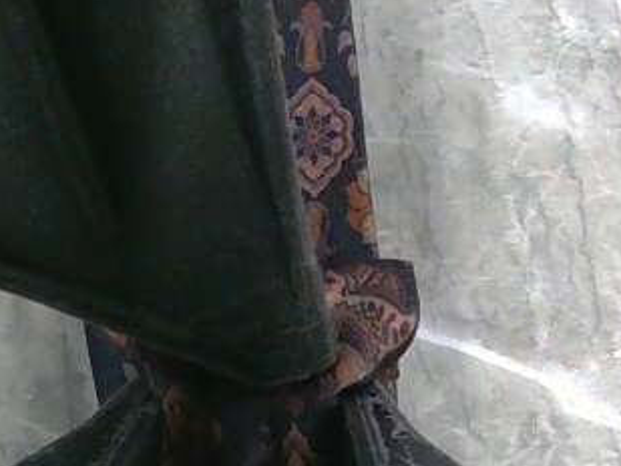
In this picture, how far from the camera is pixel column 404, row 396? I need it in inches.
Somewhere near 6.5in.
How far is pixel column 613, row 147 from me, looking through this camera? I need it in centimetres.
That's 17.7cm.
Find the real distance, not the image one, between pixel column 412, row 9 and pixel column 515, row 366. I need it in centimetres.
I get 7.5cm.
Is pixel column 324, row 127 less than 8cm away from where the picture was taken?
no
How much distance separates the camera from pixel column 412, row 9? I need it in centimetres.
That's 17.9cm.
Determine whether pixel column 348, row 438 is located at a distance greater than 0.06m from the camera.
yes
